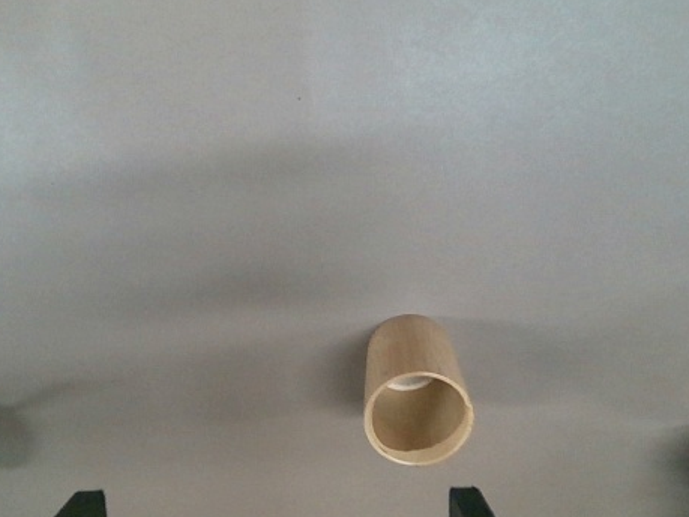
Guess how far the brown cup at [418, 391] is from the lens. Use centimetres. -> 53.5 centimeters
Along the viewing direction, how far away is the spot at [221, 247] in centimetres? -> 53.8 centimeters
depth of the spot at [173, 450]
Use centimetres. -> 59.6 centimeters
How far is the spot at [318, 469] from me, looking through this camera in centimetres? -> 59.2 centimeters
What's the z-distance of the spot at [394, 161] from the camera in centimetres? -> 50.9 centimeters
